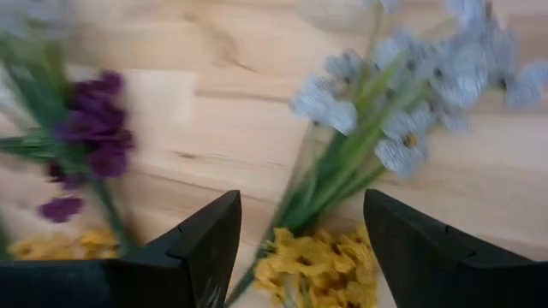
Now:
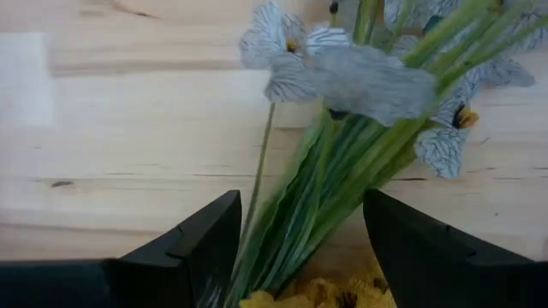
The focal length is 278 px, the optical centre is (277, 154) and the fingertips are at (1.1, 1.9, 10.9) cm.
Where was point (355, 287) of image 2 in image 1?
[343, 239]
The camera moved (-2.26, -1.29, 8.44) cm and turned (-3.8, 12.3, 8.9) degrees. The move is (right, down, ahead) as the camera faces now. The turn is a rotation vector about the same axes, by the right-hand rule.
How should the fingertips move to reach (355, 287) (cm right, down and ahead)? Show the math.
Same point in image 1: (343, 239)
Lens distortion: small
With the camera's turn undone = (343, 239) rotated by (3.8, -12.3, -8.9) degrees = (292, 211)
Parallax in y = 211 - 287 = -76 px
Pixels from centre = 211 - 154 = 57 px
Depth = (focal length · move down - pixels from centre · move ahead) / parallax = (278 · (-1.29) - 57 · 8.44) / (-76) = (-358.62 - 481.08) / (-76) = -839.7 / (-76) = 11.0 cm
Right of the camera = (x - centre x) · depth / focal length = (355 - 277) · 11.0 / 278 = 3.1 cm
Down from the camera = (y - centre y) · depth / focal length = (287 - 154) · 11.0 / 278 = 5.3 cm
From the fingertips = (right, down, depth) - fingertips = (3.1, 5.3, 11.0) - (1.1, 1.9, 10.9) = (2.0, 3.4, 0.1) cm
Would closing now pinch that exact spot? no
